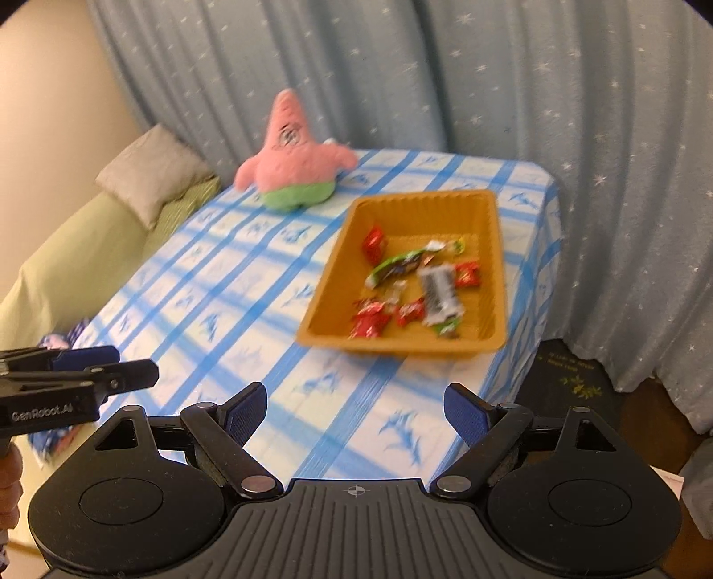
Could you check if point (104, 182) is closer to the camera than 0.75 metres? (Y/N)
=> N
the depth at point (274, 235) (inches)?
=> 24.8 inches
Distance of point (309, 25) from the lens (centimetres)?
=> 63.4 centimetres
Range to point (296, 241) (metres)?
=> 0.594 metres
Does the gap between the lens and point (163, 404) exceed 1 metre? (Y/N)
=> N
